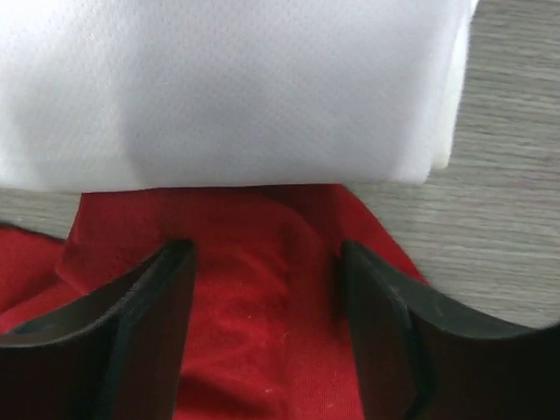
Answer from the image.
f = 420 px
In this image, the depth of the spot at pixel 439,310 is roughly 8.3 centimeters.
In this image, the depth of the spot at pixel 143,306 is roughly 9.0 centimeters.
In this image, the depth of the spot at pixel 295,296 is roughly 15.2 centimeters.
In this image, the depth of the spot at pixel 33,2 is roughly 7.5 centimeters.
In this image, the depth of the spot at pixel 92,245 is roughly 14.1 centimeters.
In this image, the depth of the spot at pixel 279,152 is roughly 9.6 centimeters.
The distance separating the spot at pixel 33,2 and the spot at pixel 279,152 is roughly 5.6 centimeters.
From the look of it, the spot at pixel 35,82 is 8.1 centimeters from the camera.
